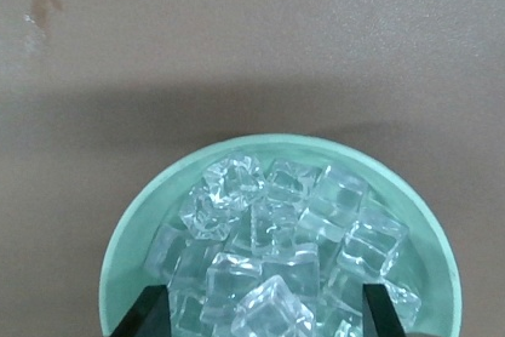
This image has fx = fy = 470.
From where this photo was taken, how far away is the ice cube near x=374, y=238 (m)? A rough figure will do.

about 0.19m

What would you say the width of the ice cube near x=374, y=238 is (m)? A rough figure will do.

about 0.02m

